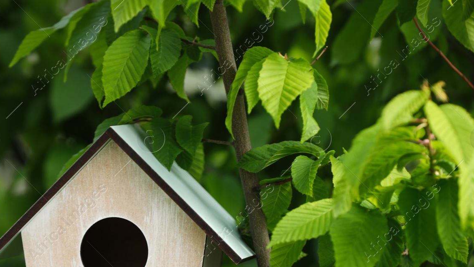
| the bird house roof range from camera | 58.7 centimeters |
